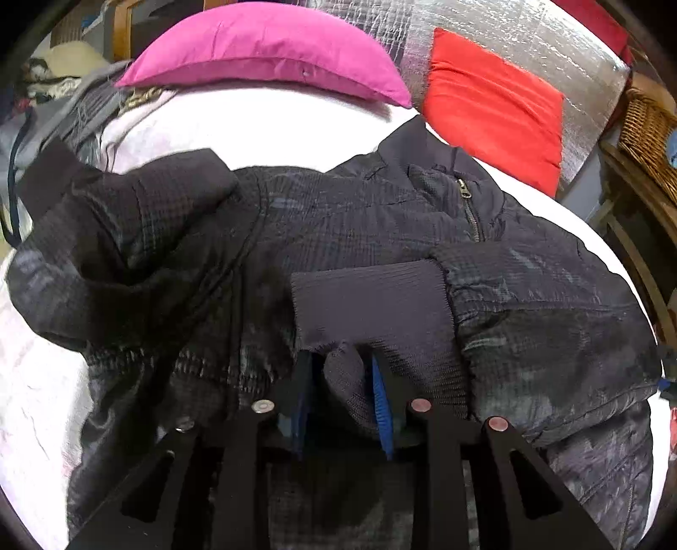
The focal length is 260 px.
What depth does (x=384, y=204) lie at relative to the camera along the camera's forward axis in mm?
204

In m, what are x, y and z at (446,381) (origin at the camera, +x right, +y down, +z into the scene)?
(0.050, 0.042, 0.107)

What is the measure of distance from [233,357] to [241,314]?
0.023 metres

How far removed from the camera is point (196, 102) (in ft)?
0.767

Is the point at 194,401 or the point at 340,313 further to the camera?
the point at 340,313

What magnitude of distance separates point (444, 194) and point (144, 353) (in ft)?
0.861

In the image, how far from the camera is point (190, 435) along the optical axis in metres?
0.060

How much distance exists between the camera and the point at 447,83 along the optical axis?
0.391m

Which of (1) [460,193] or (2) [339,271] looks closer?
(2) [339,271]

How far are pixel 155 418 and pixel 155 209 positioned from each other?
0.103 meters

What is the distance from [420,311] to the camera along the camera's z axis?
0.394ft

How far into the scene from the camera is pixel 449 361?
0.351ft

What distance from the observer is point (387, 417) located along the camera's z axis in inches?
3.02

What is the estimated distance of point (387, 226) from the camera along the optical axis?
0.614 ft

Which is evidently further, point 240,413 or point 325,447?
point 325,447

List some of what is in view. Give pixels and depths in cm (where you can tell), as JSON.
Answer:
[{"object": "tan wicker basket", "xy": [647, 123]}, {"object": "red cushion", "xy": [495, 101], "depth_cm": 38.0}, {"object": "jacket", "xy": [360, 236], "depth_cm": 17.6}, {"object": "magenta pillow", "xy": [262, 50]}, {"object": "bedspread", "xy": [38, 380]}]

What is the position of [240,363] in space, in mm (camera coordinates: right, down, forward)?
(-44, 33, 110)

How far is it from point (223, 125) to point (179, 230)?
0.211 metres
